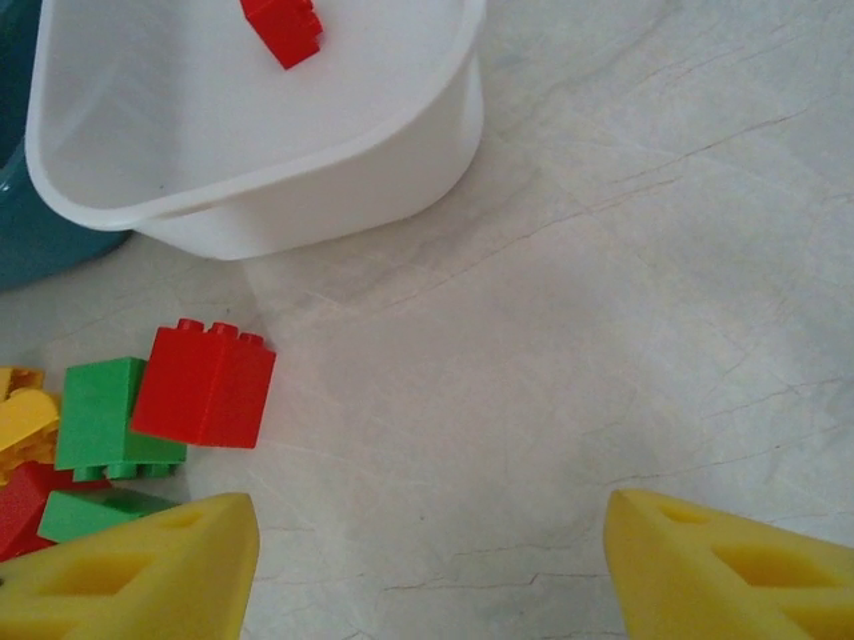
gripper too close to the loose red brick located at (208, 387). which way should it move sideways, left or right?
right

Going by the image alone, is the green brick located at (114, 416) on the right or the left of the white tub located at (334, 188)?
left

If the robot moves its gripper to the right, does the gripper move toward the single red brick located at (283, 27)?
no

